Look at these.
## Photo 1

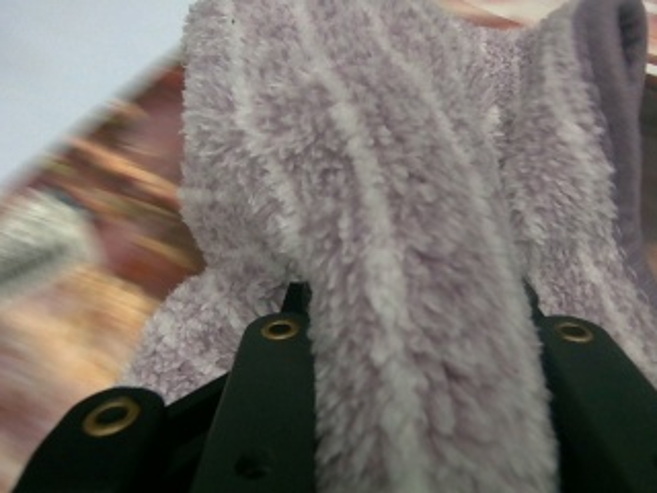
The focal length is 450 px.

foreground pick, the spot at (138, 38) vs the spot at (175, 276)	The spot at (175, 276)
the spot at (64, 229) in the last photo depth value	0.132 metres
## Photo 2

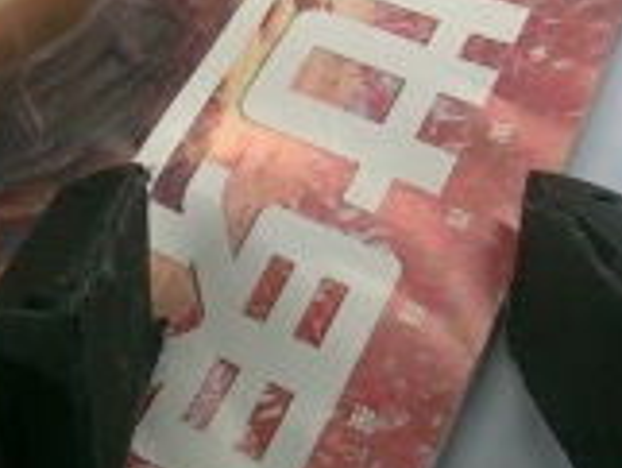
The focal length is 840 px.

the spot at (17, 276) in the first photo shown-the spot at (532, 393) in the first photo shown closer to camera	The spot at (532, 393) in the first photo shown
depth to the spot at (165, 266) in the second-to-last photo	0.124 metres
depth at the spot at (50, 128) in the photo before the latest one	0.157 metres
